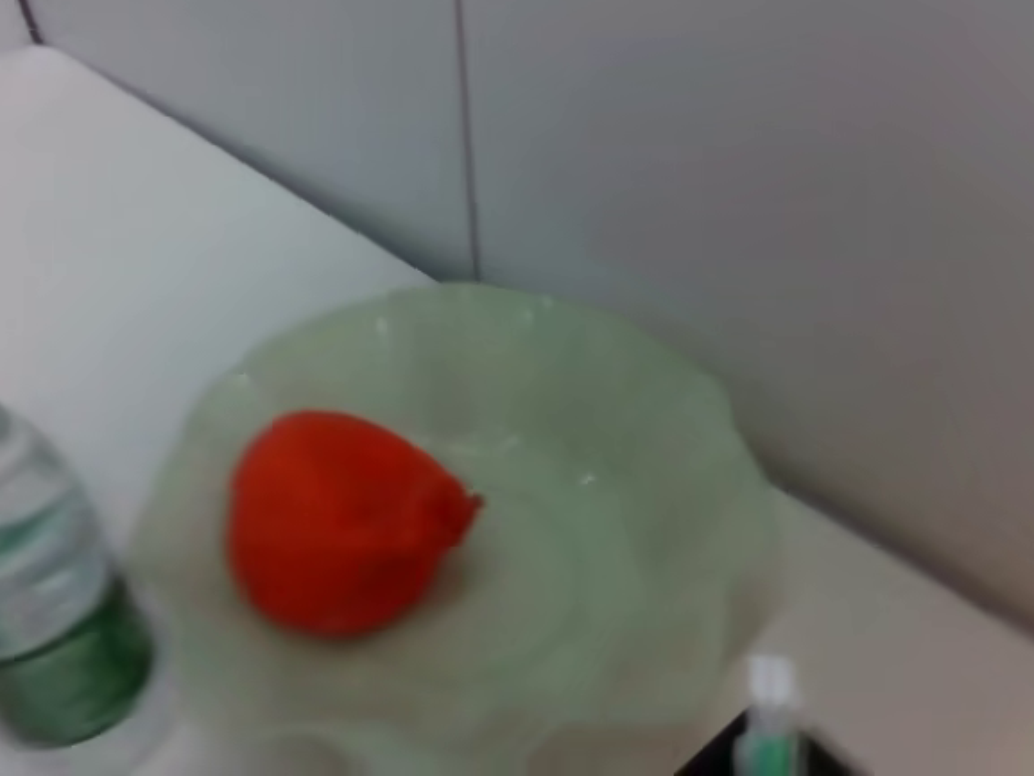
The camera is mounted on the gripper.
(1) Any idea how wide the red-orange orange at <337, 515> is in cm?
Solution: 8.0 cm
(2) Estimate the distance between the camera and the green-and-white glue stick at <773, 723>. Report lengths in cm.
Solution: 25.9 cm
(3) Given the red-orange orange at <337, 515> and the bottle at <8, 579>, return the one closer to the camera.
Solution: The bottle
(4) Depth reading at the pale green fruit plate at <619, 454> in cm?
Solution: 43.4 cm
